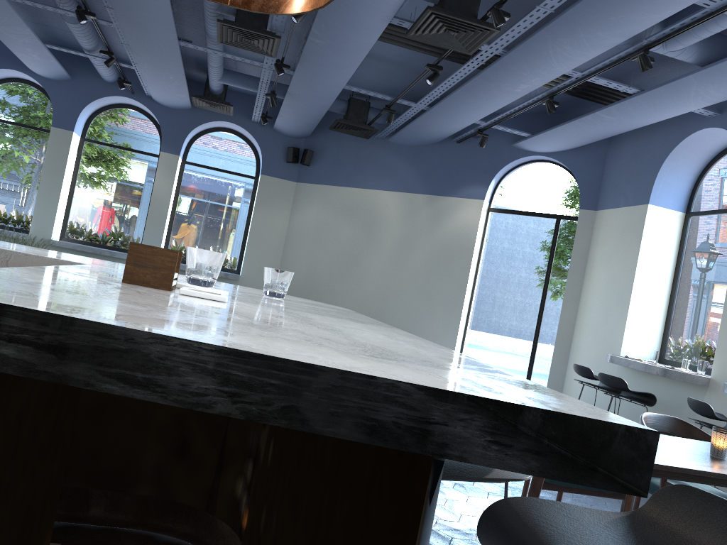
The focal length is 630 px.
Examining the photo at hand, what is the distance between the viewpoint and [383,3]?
4.89m

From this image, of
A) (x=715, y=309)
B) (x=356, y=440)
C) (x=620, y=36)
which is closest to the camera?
(x=356, y=440)

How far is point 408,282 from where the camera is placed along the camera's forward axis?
9062mm

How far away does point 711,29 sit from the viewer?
460cm

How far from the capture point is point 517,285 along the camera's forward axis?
27.7ft

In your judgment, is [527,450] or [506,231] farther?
[506,231]

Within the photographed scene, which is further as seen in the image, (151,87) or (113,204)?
(113,204)

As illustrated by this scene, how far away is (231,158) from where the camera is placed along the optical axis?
419 inches

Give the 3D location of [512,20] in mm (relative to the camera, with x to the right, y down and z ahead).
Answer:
(1384, -2348, 5858)

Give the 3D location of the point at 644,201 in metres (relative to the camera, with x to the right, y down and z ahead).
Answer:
(3.09, -0.78, 6.93)

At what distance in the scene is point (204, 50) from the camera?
712 centimetres

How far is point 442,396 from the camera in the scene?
1230 millimetres

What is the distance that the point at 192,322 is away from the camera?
3.06 ft

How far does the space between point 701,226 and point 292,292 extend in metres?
5.90

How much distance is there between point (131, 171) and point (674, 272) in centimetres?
813

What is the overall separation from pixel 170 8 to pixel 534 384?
239 inches

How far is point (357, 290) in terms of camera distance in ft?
31.2

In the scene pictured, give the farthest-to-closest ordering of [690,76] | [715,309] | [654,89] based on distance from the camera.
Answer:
[715,309], [654,89], [690,76]

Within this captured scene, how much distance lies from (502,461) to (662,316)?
689 cm

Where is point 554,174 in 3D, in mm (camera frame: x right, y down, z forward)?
(2537, -1294, 8348)

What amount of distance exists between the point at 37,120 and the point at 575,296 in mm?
8527

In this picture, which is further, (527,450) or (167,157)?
(167,157)

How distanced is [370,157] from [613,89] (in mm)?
3842
